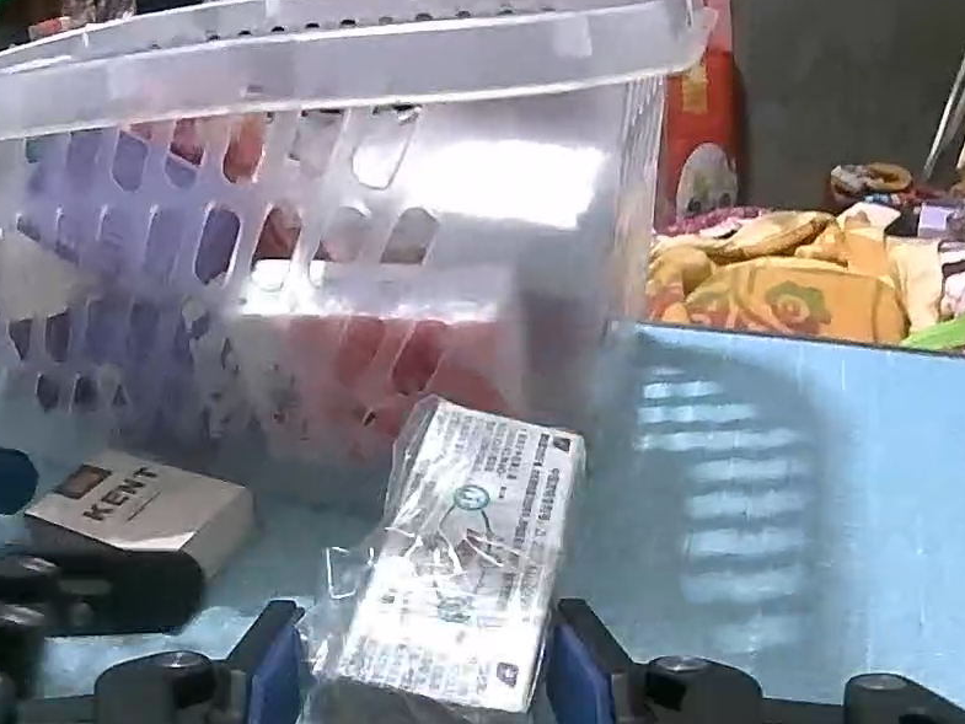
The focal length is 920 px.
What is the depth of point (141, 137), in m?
0.202
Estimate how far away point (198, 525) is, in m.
0.221
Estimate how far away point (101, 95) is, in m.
0.189
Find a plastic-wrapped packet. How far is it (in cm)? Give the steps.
Pixel: (427, 628)
Edges: (326, 577), (546, 622)
Size in the image = √((546 - 326)² + (622 - 577)²) = 225 px
True size ≈ 3.3 cm
Distance from the camera = focal length × true size / size in the image = 920 × 3.3 / 225 = 13.5 cm
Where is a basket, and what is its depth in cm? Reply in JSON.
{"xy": [223, 235], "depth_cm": 21.4}
